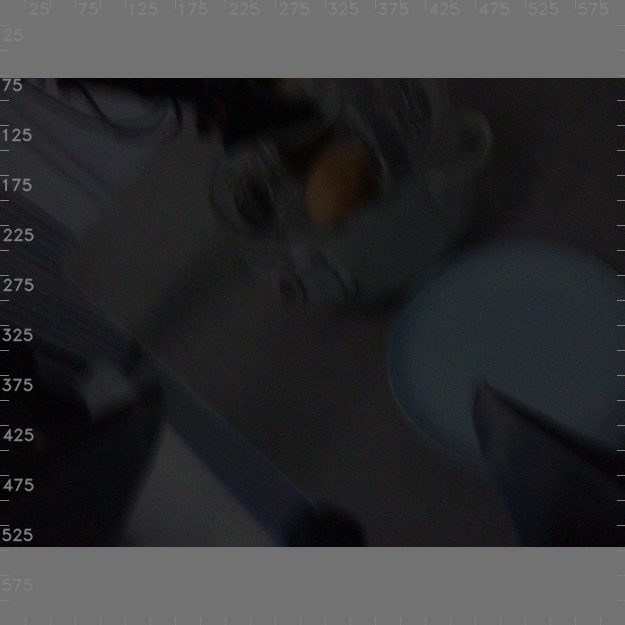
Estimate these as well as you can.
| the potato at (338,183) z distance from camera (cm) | 42.4 |
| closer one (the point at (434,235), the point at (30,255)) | point at (434,235) |
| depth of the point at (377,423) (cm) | 39.9 |
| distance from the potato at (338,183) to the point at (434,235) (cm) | 10.6 |
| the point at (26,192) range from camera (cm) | 127.1 |
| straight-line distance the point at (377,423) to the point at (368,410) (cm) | 1.5 |
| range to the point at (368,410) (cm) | 40.8 |
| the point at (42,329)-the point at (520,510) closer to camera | point at (520,510) |
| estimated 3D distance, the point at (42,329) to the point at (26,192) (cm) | 45.0 |
